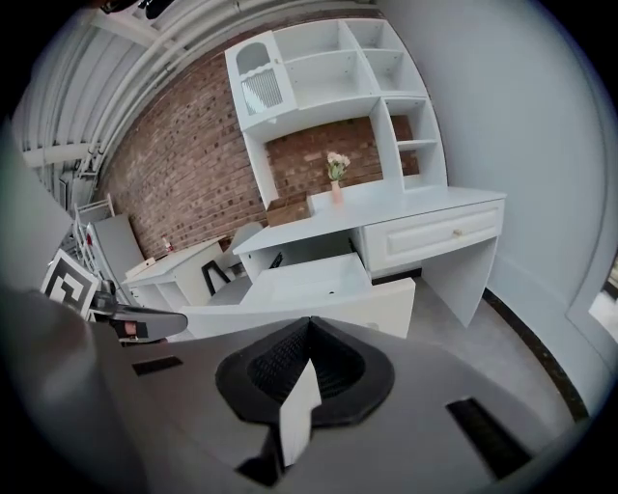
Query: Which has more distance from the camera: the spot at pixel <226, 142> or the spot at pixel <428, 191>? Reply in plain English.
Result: Between the spot at pixel <428, 191> and the spot at pixel <226, 142>, the greater distance from the camera belongs to the spot at pixel <226, 142>.
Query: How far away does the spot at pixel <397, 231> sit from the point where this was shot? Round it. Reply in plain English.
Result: The spot at pixel <397, 231> sits 14 in from the camera.
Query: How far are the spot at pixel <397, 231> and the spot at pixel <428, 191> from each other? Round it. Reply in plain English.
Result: Between the spot at pixel <397, 231> and the spot at pixel <428, 191>, the distance is 17 in.
